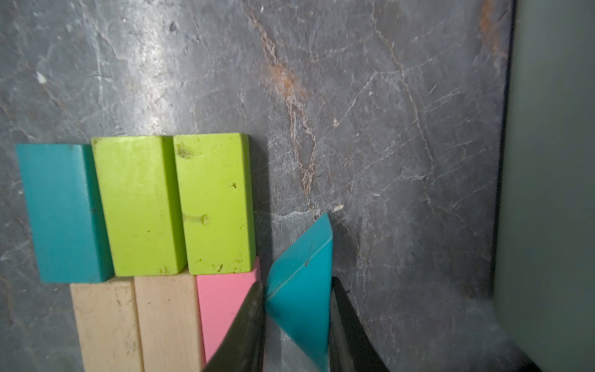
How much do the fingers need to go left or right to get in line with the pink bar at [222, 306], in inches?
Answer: left by 1.4
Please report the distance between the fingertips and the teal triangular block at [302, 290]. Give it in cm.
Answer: 1.9
